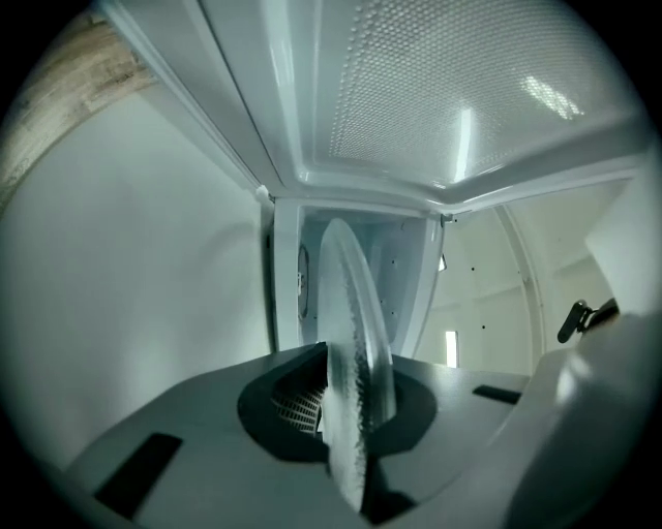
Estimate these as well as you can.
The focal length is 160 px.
farther one between the spot at pixel 435,180 and the spot at pixel 400,226: the spot at pixel 400,226
the spot at pixel 474,217 to the spot at pixel 435,180 dist: 334 cm
excess range of the spot at pixel 450,305 relative to the spot at pixel 474,217: 50 cm
closest to lens, the spot at pixel 429,179 or the spot at pixel 455,224: the spot at pixel 429,179
depth reading for the spot at pixel 459,303: 248 cm
